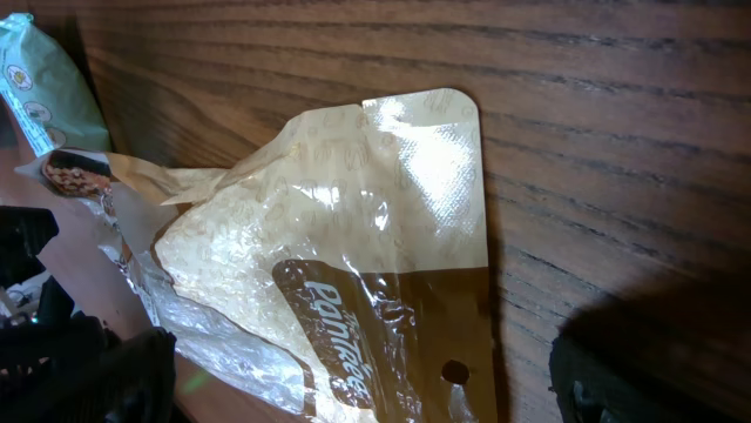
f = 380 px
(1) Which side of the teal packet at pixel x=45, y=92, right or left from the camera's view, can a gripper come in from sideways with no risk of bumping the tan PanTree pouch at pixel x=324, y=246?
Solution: Left.
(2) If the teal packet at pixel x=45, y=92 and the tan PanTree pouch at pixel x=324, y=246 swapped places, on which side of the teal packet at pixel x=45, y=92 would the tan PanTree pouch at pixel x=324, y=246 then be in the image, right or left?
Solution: Left.
